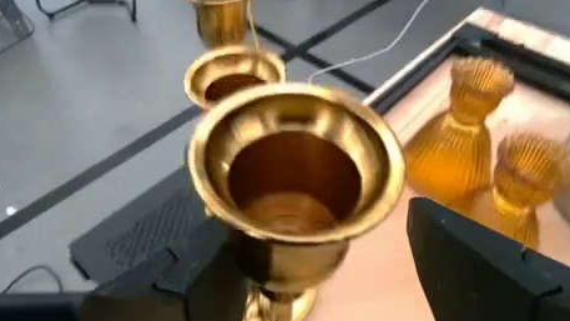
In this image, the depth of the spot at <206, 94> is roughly 13.5 centimetres.
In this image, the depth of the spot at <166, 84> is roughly 192.6 centimetres.
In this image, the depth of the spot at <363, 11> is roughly 238.2 centimetres.
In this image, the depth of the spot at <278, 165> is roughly 9.9 centimetres.
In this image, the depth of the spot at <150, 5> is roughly 240.3 centimetres.
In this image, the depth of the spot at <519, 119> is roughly 55.9 centimetres.
